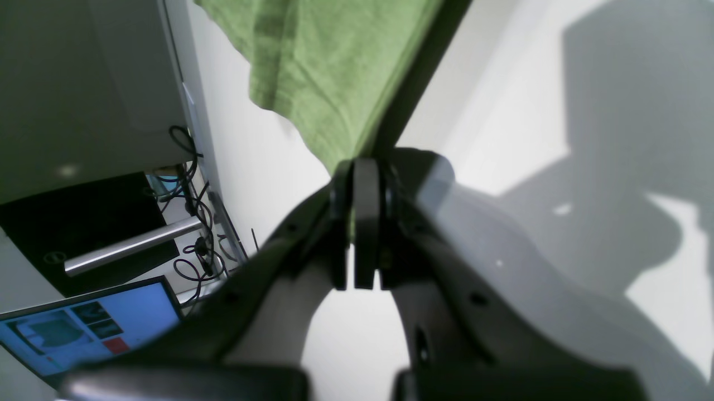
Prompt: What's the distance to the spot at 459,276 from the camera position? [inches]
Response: The spot at 459,276 sits about 2.7 in away.

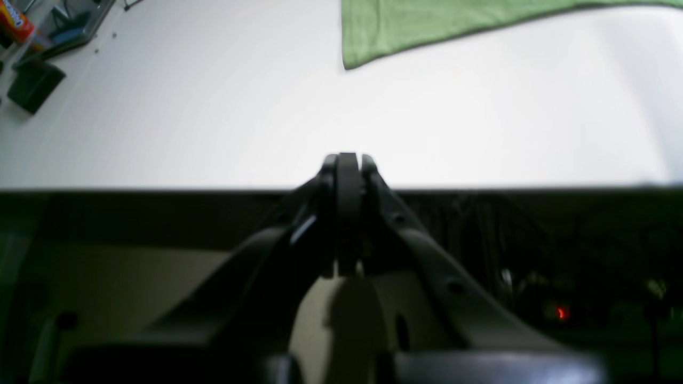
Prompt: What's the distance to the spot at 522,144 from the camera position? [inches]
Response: The spot at 522,144 sits about 7.8 in away.

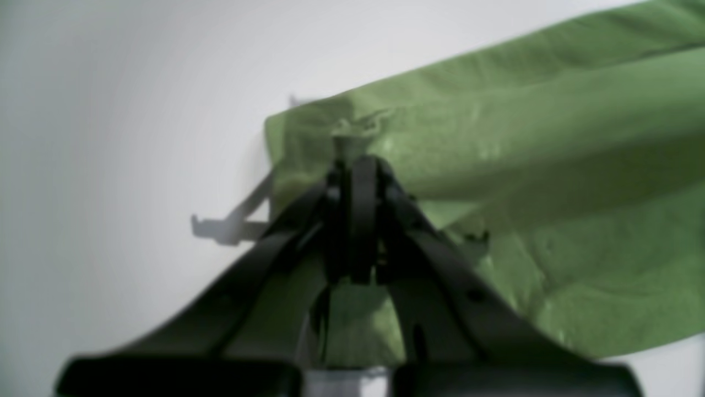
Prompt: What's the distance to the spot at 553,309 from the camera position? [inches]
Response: The spot at 553,309 sits about 7.0 in away.

